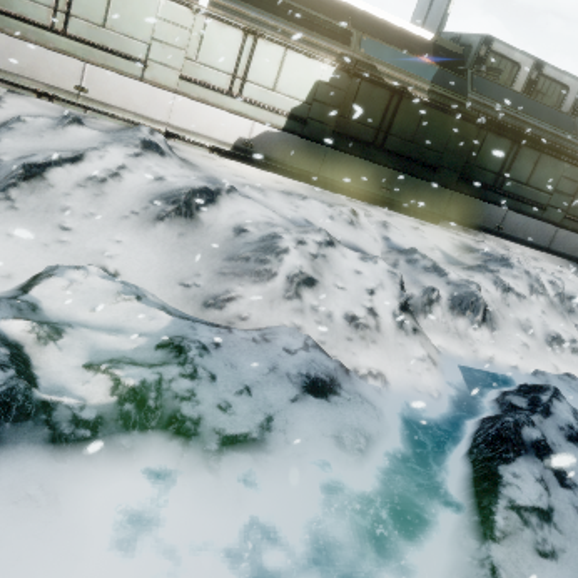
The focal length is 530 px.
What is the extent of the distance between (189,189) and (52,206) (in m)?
2.00

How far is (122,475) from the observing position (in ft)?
16.5

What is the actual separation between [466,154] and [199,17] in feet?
23.3

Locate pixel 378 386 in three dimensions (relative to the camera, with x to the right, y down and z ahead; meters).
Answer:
(1.28, 1.35, 7.42)

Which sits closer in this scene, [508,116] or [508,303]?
[508,303]

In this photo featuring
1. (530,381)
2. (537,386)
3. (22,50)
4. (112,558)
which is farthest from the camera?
(22,50)

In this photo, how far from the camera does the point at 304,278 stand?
8.30 metres

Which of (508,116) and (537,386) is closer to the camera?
(537,386)

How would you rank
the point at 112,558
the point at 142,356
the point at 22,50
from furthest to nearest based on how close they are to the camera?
the point at 22,50, the point at 142,356, the point at 112,558

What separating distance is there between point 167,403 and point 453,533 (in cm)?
317

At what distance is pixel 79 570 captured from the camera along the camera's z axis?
423 centimetres

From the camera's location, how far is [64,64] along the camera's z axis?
38.1ft

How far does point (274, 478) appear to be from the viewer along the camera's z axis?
17.9 feet

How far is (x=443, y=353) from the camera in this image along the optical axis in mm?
9067

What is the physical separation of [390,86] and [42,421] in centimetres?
1048

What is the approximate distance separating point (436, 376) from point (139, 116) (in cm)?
859

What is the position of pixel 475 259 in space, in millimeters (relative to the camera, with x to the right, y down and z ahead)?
(4395, -697, 11992)

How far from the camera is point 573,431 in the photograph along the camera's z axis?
7483 mm

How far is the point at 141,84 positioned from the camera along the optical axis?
11894 mm

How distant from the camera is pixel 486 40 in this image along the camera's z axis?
45.6ft

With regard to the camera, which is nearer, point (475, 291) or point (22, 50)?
point (475, 291)

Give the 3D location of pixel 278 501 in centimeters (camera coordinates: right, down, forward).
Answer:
(-6, 201, 526)

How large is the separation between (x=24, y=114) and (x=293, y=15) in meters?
9.32
